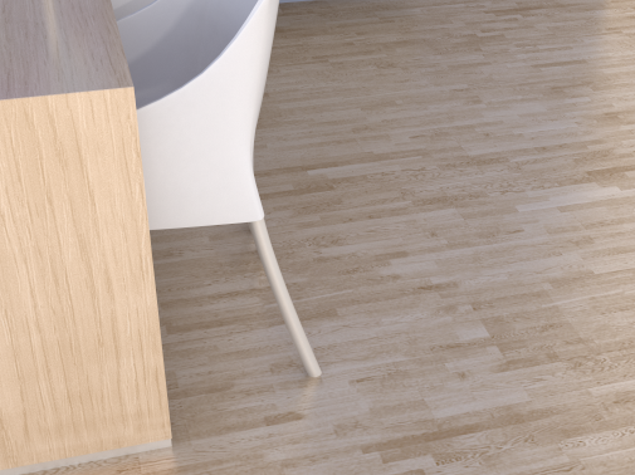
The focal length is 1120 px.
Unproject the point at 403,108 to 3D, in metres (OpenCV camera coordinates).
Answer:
(0.26, -0.39, 3.35)

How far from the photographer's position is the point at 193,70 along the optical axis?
2349 millimetres

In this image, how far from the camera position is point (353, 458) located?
205 centimetres

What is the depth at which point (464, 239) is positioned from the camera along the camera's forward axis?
2.70 meters

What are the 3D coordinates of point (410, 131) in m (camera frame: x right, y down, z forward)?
(0.27, -0.31, 3.22)

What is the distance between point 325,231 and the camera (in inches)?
108

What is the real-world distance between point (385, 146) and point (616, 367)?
1.11 m

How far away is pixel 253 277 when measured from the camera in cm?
257

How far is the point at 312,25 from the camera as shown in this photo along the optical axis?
3.96 meters

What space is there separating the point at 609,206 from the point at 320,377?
3.29ft

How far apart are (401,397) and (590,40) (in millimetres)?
2071

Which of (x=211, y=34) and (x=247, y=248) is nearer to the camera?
(x=211, y=34)

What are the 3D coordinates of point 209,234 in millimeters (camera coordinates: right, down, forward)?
(-261, -8, 2738)

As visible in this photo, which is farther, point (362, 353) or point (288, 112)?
point (288, 112)

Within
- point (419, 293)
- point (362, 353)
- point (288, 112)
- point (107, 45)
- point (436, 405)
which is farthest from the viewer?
point (288, 112)

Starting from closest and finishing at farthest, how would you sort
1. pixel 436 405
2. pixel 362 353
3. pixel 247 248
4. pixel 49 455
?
pixel 49 455 → pixel 436 405 → pixel 362 353 → pixel 247 248

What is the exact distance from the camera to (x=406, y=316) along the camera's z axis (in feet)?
7.96

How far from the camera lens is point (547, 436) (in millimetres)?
2078

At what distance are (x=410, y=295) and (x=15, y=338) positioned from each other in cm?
93

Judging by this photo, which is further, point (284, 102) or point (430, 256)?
point (284, 102)

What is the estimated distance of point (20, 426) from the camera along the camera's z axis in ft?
6.50

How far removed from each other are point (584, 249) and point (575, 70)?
1.12 metres

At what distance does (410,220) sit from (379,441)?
824 millimetres
